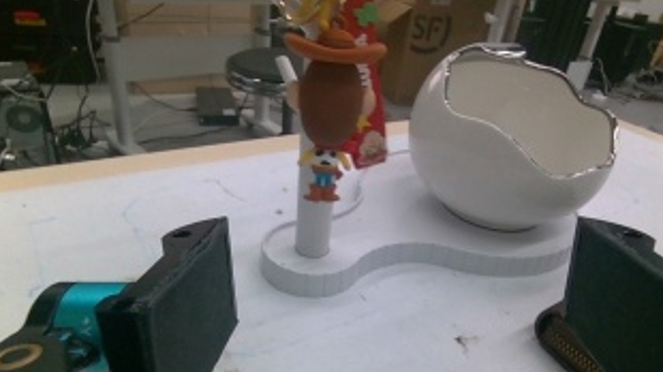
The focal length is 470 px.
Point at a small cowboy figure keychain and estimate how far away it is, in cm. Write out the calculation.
Location: (330, 97)
Endpoints: (334, 20), (340, 174)
Size in pixels = sqrt((340 - 334)^2 + (174 - 20)^2) = 154 px
True size: about 7.1 cm
Distance = focal length * true size / size in pixels = 470 * 7.1 / 154 = 21.7 cm
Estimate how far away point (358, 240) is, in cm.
28.2
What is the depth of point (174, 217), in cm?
30.3
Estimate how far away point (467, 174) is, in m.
0.28
